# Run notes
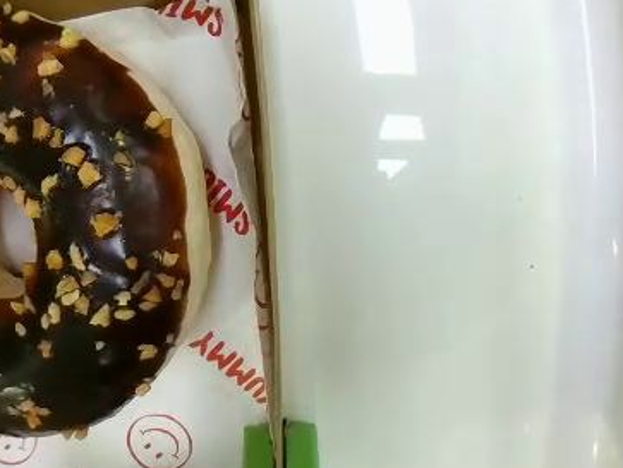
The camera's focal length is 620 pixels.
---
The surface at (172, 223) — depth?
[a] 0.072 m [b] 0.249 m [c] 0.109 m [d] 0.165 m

[c]

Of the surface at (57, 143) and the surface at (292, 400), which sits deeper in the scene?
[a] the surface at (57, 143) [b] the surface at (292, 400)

[b]

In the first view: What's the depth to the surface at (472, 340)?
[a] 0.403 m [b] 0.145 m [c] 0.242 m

[b]

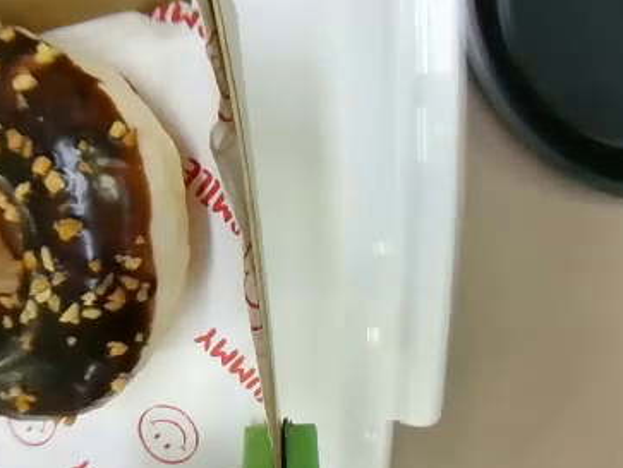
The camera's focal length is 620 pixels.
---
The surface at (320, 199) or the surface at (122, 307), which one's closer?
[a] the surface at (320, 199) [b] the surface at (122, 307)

[b]

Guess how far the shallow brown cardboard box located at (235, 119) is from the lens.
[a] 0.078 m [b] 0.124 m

[b]

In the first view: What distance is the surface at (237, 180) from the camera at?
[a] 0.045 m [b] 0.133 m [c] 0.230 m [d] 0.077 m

[b]

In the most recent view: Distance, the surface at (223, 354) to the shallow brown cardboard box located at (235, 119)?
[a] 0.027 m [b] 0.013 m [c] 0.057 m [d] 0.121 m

[c]

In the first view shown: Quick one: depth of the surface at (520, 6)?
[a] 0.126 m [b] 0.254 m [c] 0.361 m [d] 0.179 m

[a]

